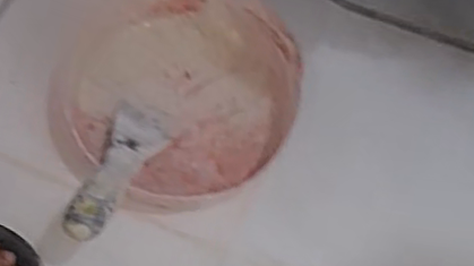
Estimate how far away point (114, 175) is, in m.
0.561
